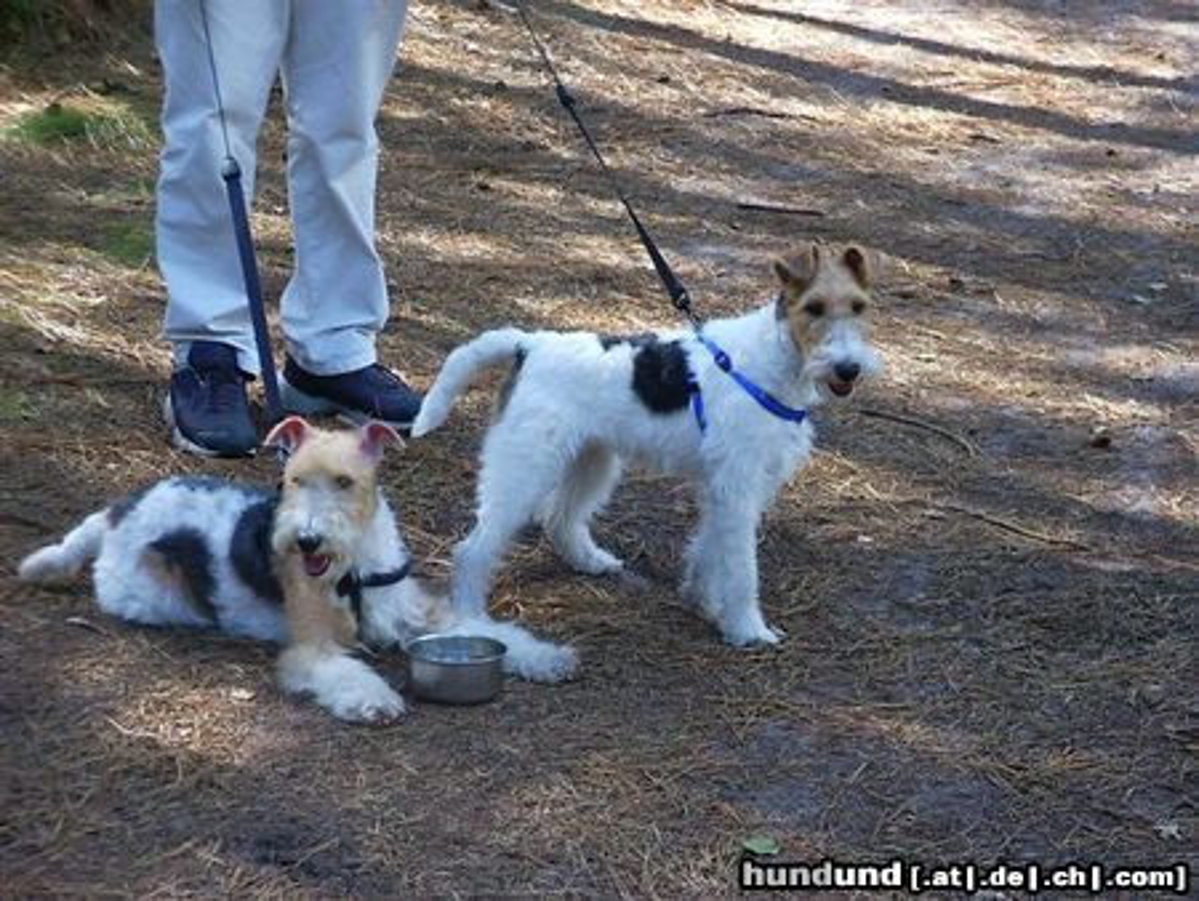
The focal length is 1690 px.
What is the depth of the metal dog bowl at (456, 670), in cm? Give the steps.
Edges: (408, 669), (503, 669)
True size ~ 25.2 cm
Apparent size = 503 - 408 = 95 px
Distance from the camera = focal length * true size / apparent size = 1690 * 25.2 / 95 = 448.3 cm
